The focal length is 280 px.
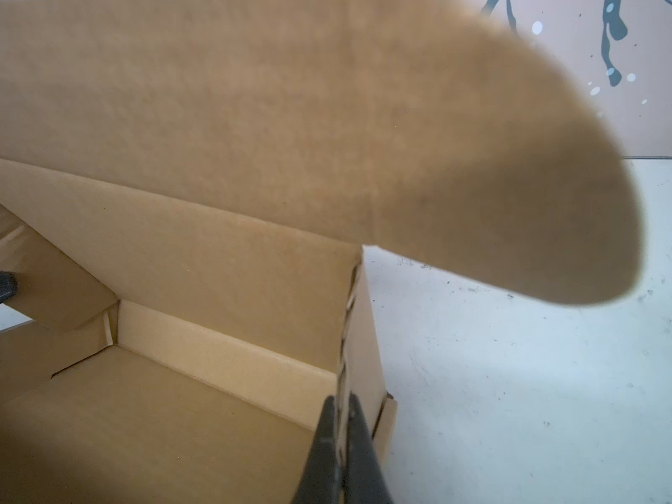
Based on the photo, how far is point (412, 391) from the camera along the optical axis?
22.7 centimetres

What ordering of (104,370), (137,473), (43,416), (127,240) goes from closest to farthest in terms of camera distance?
1. (127,240)
2. (137,473)
3. (43,416)
4. (104,370)

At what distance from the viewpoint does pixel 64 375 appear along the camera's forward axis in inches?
9.97

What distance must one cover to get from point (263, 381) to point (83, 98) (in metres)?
0.209

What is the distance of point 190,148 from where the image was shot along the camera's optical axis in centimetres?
7.0

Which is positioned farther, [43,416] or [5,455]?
[43,416]

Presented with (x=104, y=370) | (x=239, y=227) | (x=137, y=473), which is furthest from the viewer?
(x=104, y=370)

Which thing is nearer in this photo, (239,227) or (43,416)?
(239,227)

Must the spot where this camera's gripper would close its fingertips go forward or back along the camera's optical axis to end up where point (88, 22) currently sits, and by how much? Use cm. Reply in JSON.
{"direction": "back", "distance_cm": 4.0}

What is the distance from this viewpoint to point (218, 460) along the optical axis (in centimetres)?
20.5

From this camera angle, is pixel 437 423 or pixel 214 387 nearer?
pixel 437 423

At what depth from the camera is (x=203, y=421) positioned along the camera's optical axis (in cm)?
22.6

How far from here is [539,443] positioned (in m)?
0.194

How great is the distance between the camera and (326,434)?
0.074 meters

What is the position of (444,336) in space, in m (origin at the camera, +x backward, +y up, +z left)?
(-0.256, -0.071, -0.098)

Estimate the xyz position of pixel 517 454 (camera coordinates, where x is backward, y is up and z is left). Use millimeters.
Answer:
(-191, -128, -123)

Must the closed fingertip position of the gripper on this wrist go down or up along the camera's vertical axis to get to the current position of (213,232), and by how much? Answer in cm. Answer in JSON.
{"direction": "up", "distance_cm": 5.7}

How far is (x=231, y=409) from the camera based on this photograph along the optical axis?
23.4 cm

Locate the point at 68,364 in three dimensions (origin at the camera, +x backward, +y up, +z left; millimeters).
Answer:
(-258, -94, 238)

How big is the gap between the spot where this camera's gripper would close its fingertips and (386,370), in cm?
15.9

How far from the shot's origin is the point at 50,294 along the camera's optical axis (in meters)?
0.230

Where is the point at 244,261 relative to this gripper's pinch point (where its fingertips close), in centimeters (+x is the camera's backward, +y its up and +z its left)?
(-3.1, 4.5, 4.1)

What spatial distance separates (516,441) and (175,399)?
263mm

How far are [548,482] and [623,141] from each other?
1.649 ft

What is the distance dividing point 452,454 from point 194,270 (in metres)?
0.204

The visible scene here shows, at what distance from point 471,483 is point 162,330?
268mm

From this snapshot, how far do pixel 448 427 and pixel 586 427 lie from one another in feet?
0.310
